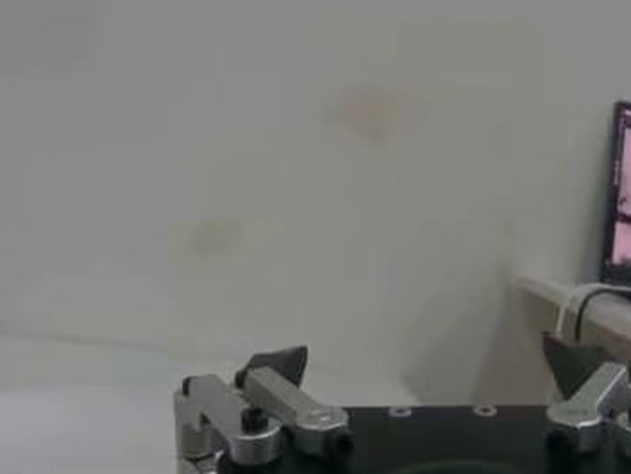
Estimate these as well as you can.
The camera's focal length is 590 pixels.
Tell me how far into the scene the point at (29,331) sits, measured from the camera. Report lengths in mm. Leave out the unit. 707
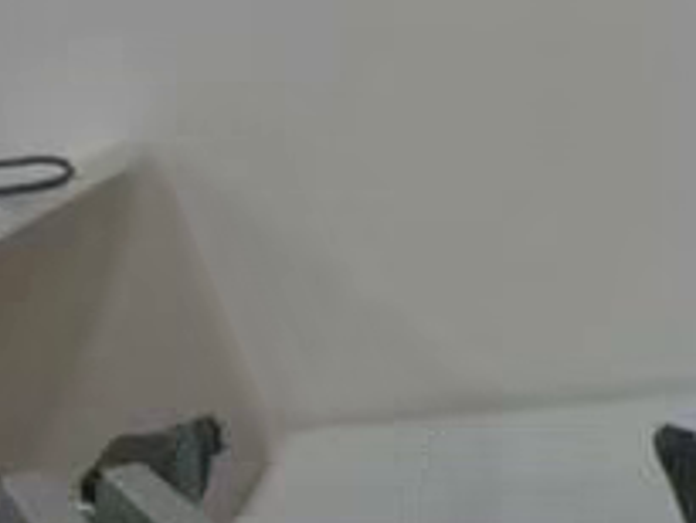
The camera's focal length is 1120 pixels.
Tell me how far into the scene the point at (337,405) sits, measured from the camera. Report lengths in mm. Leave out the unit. 722
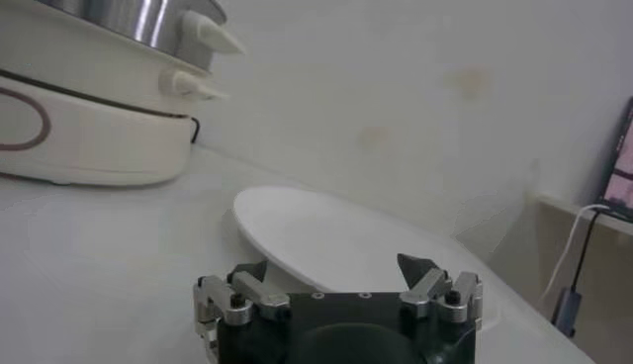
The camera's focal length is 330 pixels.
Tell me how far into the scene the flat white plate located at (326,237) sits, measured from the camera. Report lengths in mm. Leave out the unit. 407
